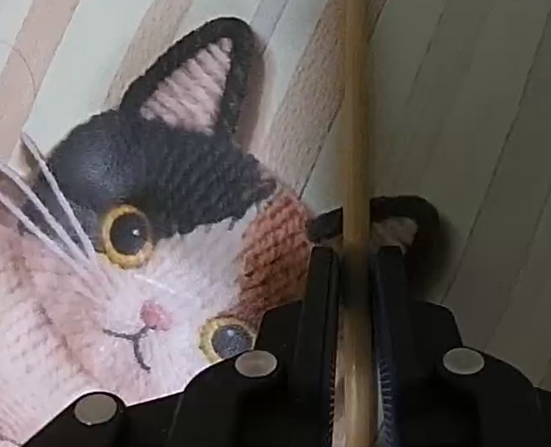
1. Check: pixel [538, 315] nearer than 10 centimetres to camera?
nope
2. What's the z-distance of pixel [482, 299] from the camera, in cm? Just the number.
15.0
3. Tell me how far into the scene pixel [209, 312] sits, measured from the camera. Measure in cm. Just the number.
14.7
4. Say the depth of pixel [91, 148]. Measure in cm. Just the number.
14.7
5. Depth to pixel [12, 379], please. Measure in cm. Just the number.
15.1
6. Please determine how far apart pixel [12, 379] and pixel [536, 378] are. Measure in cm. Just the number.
17.0
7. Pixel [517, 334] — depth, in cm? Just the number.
15.1
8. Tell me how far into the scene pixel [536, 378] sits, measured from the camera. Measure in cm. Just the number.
15.2
